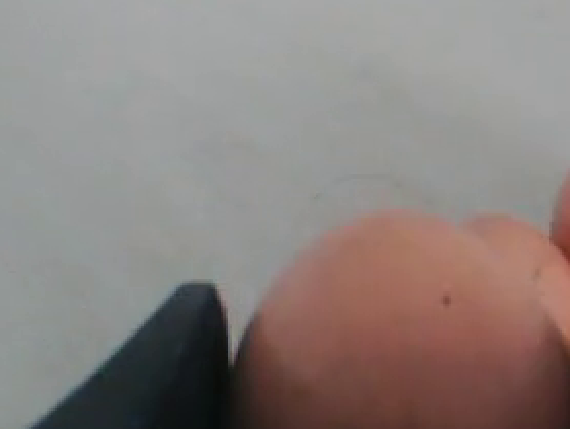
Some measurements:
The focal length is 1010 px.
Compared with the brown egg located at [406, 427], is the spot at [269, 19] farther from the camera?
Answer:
yes
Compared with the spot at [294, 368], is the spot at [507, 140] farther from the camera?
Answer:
yes
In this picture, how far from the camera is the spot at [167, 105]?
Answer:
40.4 centimetres
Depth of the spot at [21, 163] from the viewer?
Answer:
40.4 centimetres
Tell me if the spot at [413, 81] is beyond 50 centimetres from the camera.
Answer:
no
